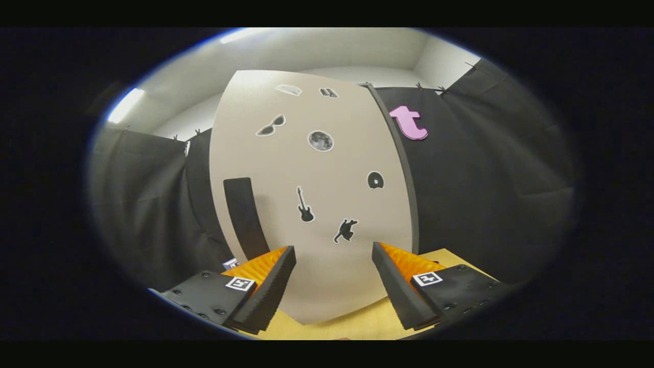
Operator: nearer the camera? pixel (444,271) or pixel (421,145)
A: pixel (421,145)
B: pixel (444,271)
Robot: B
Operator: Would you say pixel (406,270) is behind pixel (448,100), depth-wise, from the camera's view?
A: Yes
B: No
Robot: B
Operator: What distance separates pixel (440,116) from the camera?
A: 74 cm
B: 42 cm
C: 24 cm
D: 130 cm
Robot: A
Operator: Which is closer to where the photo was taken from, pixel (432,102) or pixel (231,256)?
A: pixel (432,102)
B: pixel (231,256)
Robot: A
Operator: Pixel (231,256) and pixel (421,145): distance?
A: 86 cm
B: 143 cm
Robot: B
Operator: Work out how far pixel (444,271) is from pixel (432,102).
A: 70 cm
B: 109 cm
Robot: B
